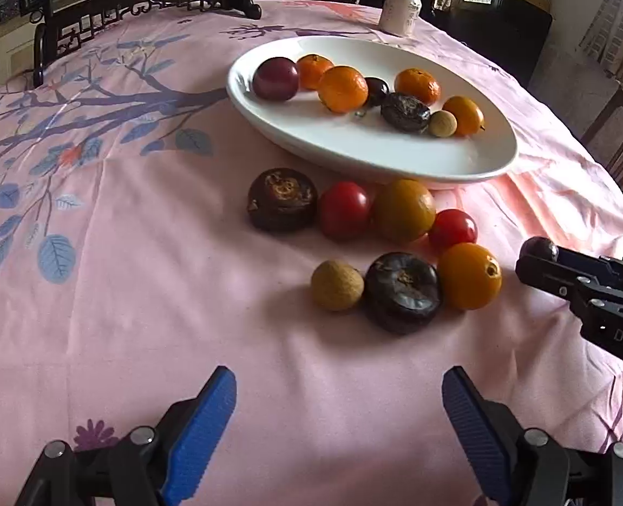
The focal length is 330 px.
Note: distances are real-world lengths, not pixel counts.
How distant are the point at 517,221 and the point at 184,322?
24.1cm

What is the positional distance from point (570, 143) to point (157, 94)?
497mm

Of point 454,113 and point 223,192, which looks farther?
point 454,113

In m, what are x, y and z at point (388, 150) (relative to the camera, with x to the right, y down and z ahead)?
(0.057, -0.079, 0.239)

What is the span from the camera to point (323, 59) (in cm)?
26.9

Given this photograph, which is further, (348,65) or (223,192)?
(348,65)

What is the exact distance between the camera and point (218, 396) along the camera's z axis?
9.8cm

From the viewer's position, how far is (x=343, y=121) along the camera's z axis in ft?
0.84

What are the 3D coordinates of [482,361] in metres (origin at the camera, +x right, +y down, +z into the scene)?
(0.089, 0.056, 0.150)

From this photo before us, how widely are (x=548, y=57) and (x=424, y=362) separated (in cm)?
179.2

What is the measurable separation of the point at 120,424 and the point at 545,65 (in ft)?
6.23

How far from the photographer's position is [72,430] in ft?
0.34

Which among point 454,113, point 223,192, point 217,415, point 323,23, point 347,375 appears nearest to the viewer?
point 217,415

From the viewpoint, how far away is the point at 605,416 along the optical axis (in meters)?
0.12

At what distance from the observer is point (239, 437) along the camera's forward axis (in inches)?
4.59

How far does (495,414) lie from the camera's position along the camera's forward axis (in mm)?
74

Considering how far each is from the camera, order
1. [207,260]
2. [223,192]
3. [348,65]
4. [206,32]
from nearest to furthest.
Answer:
1. [207,260]
2. [223,192]
3. [348,65]
4. [206,32]

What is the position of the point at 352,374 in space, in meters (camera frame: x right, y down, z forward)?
(0.018, 0.054, 0.141)

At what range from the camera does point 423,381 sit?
0.462ft

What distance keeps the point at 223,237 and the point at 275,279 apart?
0.04 m

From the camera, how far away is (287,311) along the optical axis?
15.7 cm

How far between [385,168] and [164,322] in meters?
0.14

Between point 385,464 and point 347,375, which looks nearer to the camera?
point 385,464
